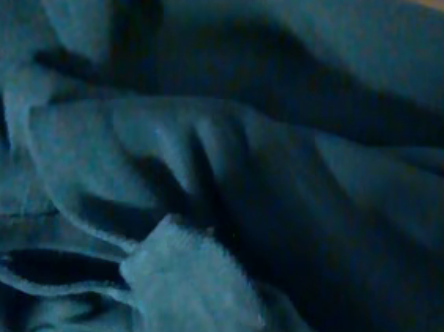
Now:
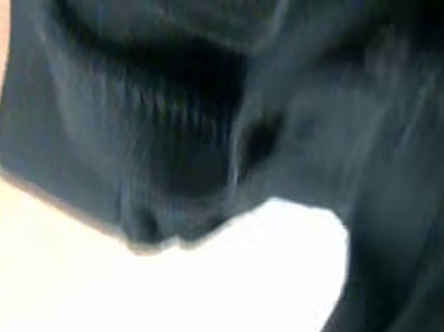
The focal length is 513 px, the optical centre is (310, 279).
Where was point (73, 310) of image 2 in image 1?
out of view
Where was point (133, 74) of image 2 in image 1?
out of view
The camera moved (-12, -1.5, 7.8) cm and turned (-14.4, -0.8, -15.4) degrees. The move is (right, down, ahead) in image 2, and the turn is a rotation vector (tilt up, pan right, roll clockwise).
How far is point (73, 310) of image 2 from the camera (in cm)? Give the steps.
In image 1: out of view, so can't triangulate
Estimated depth ~ 21.8 cm
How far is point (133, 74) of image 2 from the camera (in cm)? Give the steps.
In image 1: out of view, so can't triangulate
Estimated depth ~ 9.1 cm
